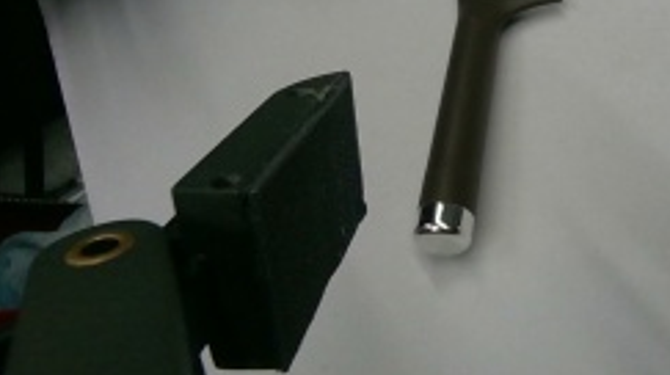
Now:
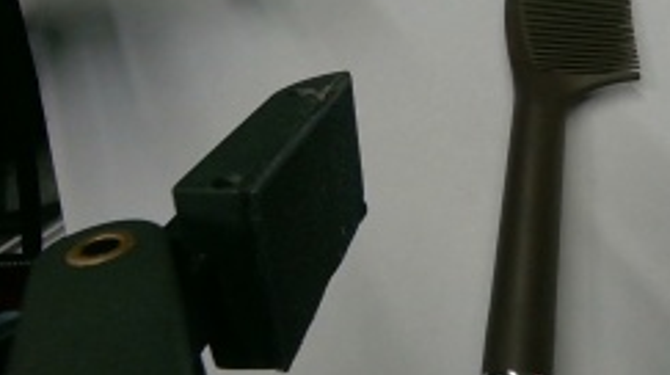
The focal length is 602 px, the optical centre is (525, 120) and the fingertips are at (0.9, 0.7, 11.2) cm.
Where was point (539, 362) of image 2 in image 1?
[463, 196]
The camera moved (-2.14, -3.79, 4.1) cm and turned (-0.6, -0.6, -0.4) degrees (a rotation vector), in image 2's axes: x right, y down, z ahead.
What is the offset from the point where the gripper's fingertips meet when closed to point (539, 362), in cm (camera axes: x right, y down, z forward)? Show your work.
Same point in image 1: (463, 196)
Lens distortion: small
With the camera's turn undone = (463, 196) rotated by (0.6, 0.6, 0.4) degrees = (469, 189)
Parallax in y = 189 - 362 = -173 px
Pixels from centre = 189 - 120 = 69 px
Depth = (focal length × move down - pixels from centre × move ahead) / parallax = (602 × (-3.79) - 69 × 4.1) / (-173) = (-2281.58 - 282.9) / (-173) = -2564.48 / (-173) = 14.8 cm
Right of the camera = (x - centre x) × depth / focal length = (539 - 525) × 14.8 / 602 = 0.3 cm
Down from the camera = (y - centre y) × depth / focal length = (362 - 120) × 14.8 / 602 = 5.9 cm
Offset = (right, down, depth) - fingertips = (0.3, 5.9, 14.8) - (0.9, 0.7, 11.2) = (-0.6, 5.2, 3.6) cm
Between the fingers? no
